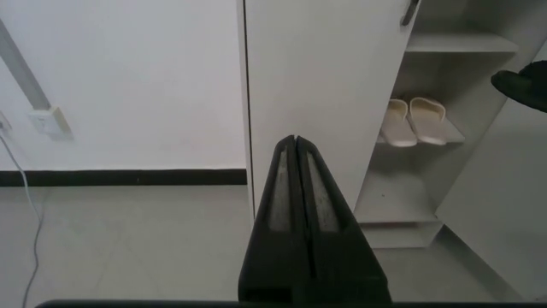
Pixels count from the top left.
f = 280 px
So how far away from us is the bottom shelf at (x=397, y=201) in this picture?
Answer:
approx. 29.7 in
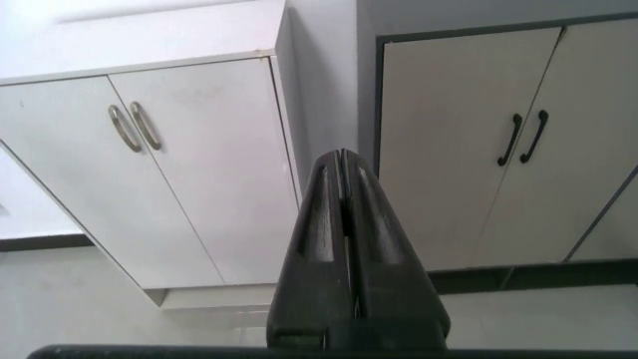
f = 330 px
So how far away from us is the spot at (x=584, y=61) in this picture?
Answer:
approx. 20.3 in
